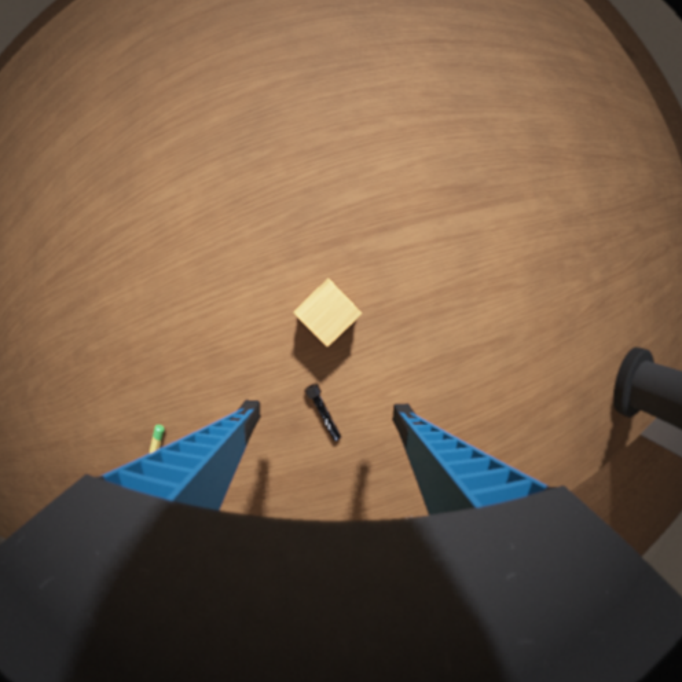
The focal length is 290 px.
the cube located at (327, 312) compared to the bolt located at (322, 410), nearer: The cube.
the point at (524, 178) distance from lens: 20.8 cm.
real distance the bolt located at (322, 410) to the cube located at (327, 312): 8.1 cm.
distance from camera to the point at (389, 304): 22.3 cm.
